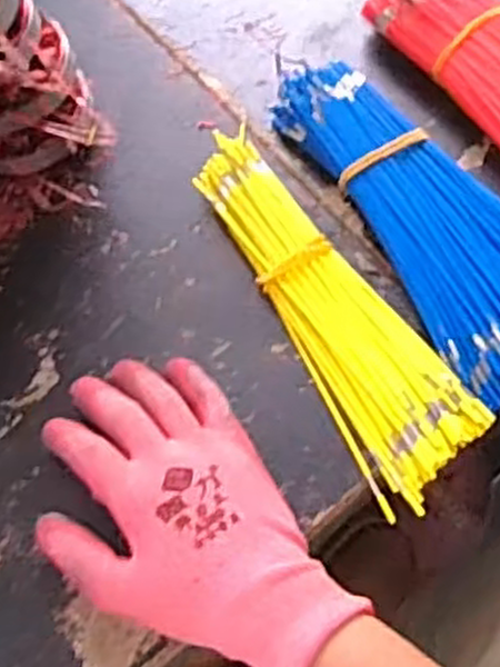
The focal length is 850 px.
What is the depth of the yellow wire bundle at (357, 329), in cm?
49.0
